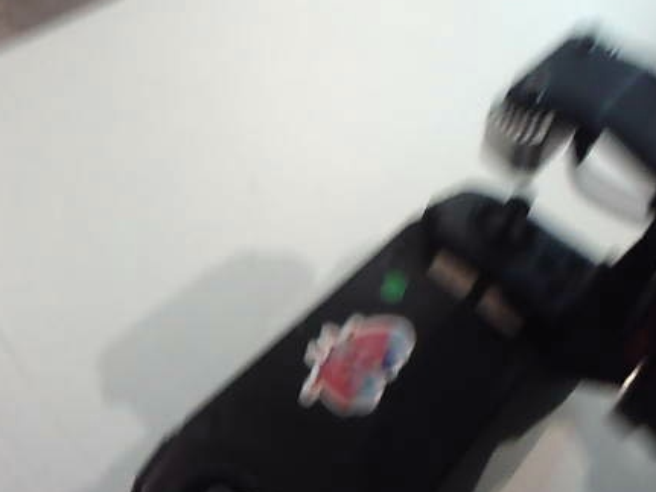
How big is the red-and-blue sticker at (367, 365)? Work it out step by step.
True size: about 3.6 cm
Opposite edges: (309, 365), (402, 365)
Size in the image = 402 - 309 = 93 px
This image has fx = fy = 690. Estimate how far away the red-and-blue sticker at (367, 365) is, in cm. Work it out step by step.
Depth = focal length * true size / size in the image = 690 * 3.6 / 93 = 26.7 cm
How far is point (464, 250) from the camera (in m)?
0.290
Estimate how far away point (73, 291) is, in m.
0.277
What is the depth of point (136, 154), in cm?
31.9
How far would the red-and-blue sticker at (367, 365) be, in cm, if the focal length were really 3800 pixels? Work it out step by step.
Depth = focal length * true size / size in the image = 3800 * 3.6 / 93 = 147.1 cm
